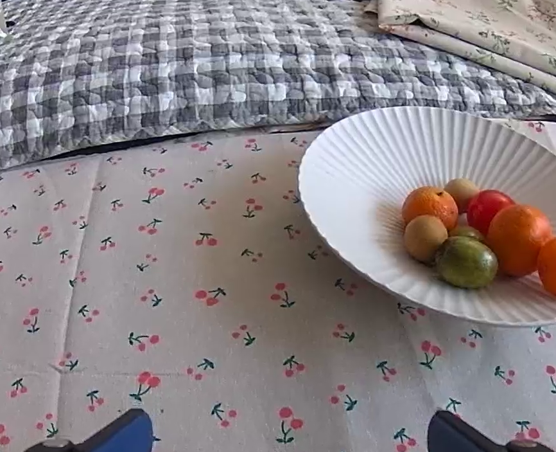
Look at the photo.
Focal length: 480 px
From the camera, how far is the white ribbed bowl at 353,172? It's 323 millimetres away.
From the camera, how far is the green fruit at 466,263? It's 242 millimetres away.
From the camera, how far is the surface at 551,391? It's 221 millimetres away.
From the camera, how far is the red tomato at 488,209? It's 286 millimetres away.
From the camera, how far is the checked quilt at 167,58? It's 410 millimetres away.
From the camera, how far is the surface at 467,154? It's 348 millimetres away.
